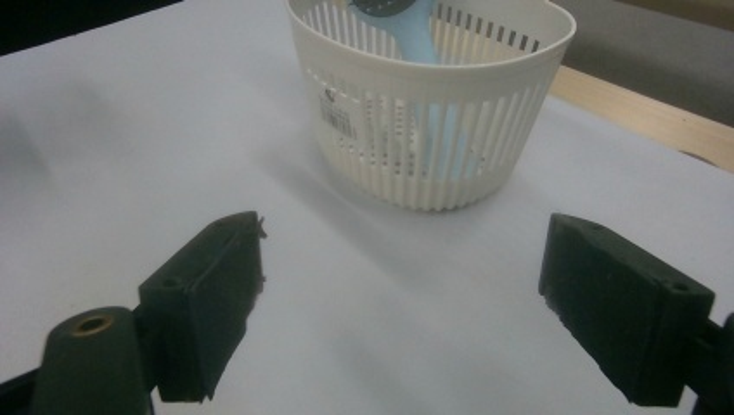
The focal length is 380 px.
Estimate how far from the lens point 328,280 is. Report lengths in mm. Digits only.
209

Estimate how far from the lens point 170,101 is. Report lengths in mm. Digits only.
333

Estimate how far from the lens point 96,249 is. Report lengths in mm. Digits only.
227

